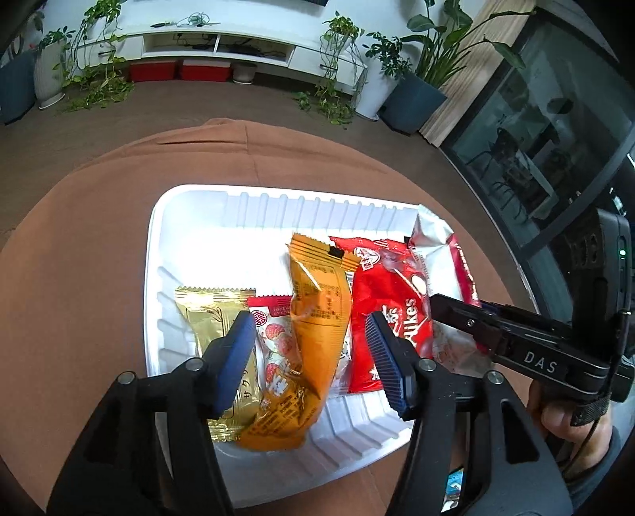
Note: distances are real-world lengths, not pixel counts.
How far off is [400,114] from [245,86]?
1414 mm

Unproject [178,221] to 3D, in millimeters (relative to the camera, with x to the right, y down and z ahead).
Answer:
(-100, -27, 167)

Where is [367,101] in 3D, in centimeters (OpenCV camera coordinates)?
(50.1, -136.8, 182.0)

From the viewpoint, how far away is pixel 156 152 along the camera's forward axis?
0.723 feet

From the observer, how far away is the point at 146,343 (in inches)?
4.52

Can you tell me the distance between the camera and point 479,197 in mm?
2280

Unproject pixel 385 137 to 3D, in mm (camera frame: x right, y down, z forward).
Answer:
(649, -1033, 1883)

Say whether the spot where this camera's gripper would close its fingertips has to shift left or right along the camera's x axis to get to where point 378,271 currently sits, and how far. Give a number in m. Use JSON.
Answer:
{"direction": "right", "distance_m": 0.049}

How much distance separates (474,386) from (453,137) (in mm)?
3370

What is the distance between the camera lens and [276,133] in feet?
1.028

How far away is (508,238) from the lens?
79.73 inches

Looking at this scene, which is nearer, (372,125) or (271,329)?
(271,329)

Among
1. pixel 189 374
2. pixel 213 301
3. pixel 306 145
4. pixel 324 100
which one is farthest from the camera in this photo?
pixel 324 100

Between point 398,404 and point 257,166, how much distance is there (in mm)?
261

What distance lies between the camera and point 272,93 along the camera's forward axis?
60.72 inches

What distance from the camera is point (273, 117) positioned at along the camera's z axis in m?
1.337

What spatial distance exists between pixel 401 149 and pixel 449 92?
109.5 centimetres

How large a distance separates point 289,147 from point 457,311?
0.273 m

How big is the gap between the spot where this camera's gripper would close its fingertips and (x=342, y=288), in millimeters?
27

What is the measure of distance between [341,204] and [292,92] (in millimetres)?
1951

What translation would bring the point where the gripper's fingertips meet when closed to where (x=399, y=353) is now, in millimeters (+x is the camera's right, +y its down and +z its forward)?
(34, 2, -46)

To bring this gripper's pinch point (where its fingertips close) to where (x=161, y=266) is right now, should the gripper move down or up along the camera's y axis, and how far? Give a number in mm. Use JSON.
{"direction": "up", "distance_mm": 28}

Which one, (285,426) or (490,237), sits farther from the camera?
(490,237)

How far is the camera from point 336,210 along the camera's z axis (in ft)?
0.706

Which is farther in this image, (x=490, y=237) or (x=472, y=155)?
(x=472, y=155)

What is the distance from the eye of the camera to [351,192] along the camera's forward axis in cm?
29.7

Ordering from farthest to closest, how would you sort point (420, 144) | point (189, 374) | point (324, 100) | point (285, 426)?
point (420, 144), point (324, 100), point (285, 426), point (189, 374)
